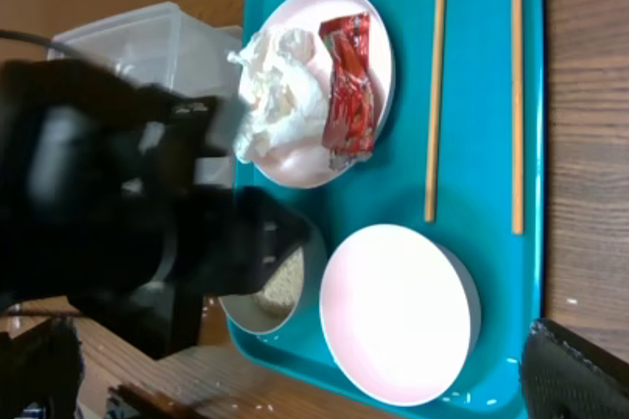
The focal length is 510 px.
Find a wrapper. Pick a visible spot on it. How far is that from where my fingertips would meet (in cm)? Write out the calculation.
Where the fingertips would meet: pixel (298, 345), depth ≈ 9.5 cm
Wrapper: pixel (349, 84), depth ≈ 41.9 cm
Forward = object depth - fingertip depth = 41.9 - 9.5 = 32.4 cm
Right of the fingertips ≈ 4.2 cm
Down from the fingertips ≈ -9.7 cm
Total distance = √(forward² + right² + down²) = √(32.4² + 4.2² + (-9.7)²) = 34.1 cm
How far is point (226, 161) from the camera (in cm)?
54.0
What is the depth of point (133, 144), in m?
0.235
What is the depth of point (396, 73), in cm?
41.6
